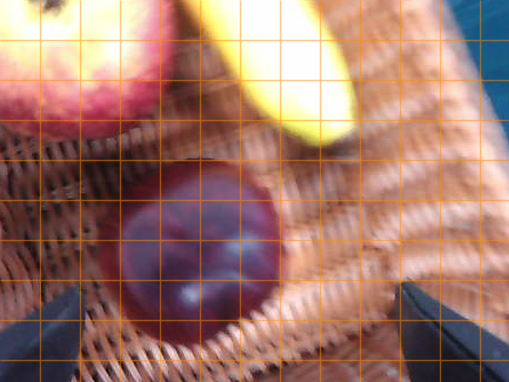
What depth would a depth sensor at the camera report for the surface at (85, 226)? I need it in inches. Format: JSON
{"answer_in": 8.1}
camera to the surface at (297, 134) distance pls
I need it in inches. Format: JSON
{"answer_in": 7.4}
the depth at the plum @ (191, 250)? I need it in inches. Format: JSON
{"answer_in": 5.9}
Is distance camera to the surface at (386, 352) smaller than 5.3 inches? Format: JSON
{"answer": false}
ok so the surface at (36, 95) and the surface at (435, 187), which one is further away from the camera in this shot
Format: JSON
{"answer": "surface at (435, 187)"}
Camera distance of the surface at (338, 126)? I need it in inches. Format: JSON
{"answer_in": 7.3}
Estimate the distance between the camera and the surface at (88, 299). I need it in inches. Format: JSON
{"answer_in": 7.9}
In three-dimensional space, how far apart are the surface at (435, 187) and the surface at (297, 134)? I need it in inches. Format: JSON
{"answer_in": 2.0}
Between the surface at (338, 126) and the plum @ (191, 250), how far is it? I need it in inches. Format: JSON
{"answer_in": 2.8}
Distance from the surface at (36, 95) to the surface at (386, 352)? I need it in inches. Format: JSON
{"answer_in": 6.0}
